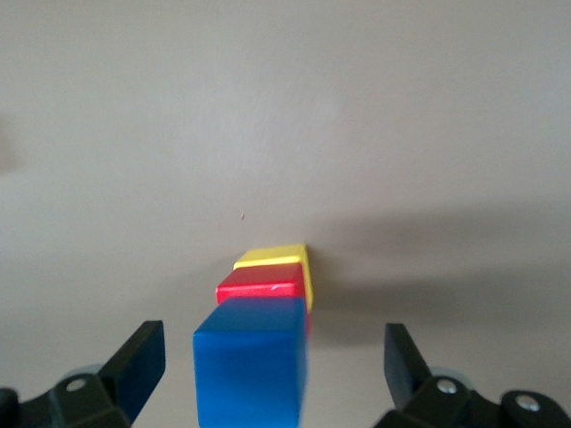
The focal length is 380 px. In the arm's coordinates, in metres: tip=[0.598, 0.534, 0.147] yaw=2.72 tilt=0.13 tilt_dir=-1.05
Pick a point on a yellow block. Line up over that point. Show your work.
Yellow block: at (275, 254)
Going straight down, the gripper lands at: (282, 324)
Offset right in the image ~ -0.022 m
Offset up in the image ~ 0.011 m
Image right, in the arm's axes = (cos(yaw), sin(yaw)) = (cos(2.72), sin(2.72)) = (-0.912, 0.409)
Image up, in the arm's axes = (-sin(yaw), cos(yaw)) = (-0.409, -0.912)
Move = offset right * image right + offset up * image up = -0.022 * (-0.912, 0.409) + 0.011 * (-0.409, -0.912) = (0.016, -0.019) m
New position = tip + move = (0.598, 0.534) + (0.016, -0.019) = (0.614, 0.515) m
Length of the move = sqrt(0.016**2 + (-0.019)**2) = 0.025 m
Already lined up (within 0.02 m)? 0.025 >= 0.02, so no
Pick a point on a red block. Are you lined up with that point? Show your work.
Red block: at (262, 281)
Going straight down, the gripper lands at: (282, 324)
Offset right in the image ~ -0.019 m
Offset up in the image ~ 0.007 m
Image right, in the arm's axes = (cos(yaw), sin(yaw)) = (cos(2.72), sin(2.72)) = (-0.912, 0.409)
Image up, in the arm's axes = (-sin(yaw), cos(yaw)) = (-0.409, -0.912)
Move = offset right * image right + offset up * image up = -0.019 * (-0.912, 0.409) + 0.007 * (-0.409, -0.912) = (0.014, -0.014) m
New position = tip + move = (0.598, 0.534) + (0.014, -0.014) = (0.612, 0.520) m
Length of the move = sqrt(0.014**2 + (-0.014)**2) = 0.01980 m
Lined up (within 0.02 m)? 0.01980 < 0.02, so yes
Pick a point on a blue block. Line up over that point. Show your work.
Blue block: at (250, 360)
Going straight down, the gripper lands at: (282, 324)
Offset right in the image ~ -0.013 m
Offset up in the image ~ -0.013 m
Image right, in the arm's axes = (cos(yaw), sin(yaw)) = (cos(2.72), sin(2.72)) = (-0.912, 0.409)
Image up, in the arm's axes = (-sin(yaw), cos(yaw)) = (-0.409, -0.912)
Move = offset right * image right + offset up * image up = -0.013 * (-0.912, 0.409) + (-0.013) * (-0.409, -0.912) = (0.017, 0.007) m
New position = tip + move = (0.598, 0.534) + (0.017, 0.007) = (0.615, 0.541) m
Length of the move = sqrt(0.017**2 + 0.007**2) = 0.018 m
Already lined up (within 0.02 m)? 0.018 < 0.02, so yes
